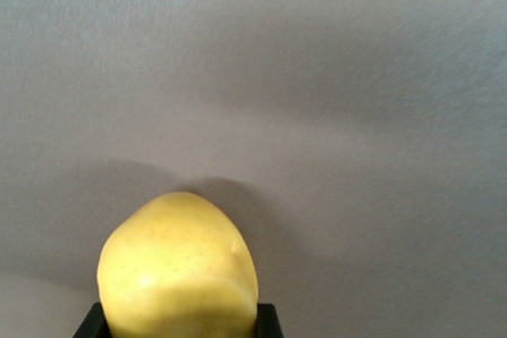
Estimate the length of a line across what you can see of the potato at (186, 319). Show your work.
Actual size: about 4.8 cm
Edge pixels: (107, 319), (254, 319)
Size in pixels = 254 - 107 = 147 px
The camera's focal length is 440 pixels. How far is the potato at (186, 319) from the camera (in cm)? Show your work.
Depth = focal length * actual size / size in pixels = 440 * 4.8 / 147 = 14.4 cm
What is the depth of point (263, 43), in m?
0.15
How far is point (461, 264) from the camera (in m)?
0.17
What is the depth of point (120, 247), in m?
0.14
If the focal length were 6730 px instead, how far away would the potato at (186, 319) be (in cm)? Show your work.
Depth = focal length * actual size / size in pixels = 6730 * 4.8 / 147 = 219.8 cm
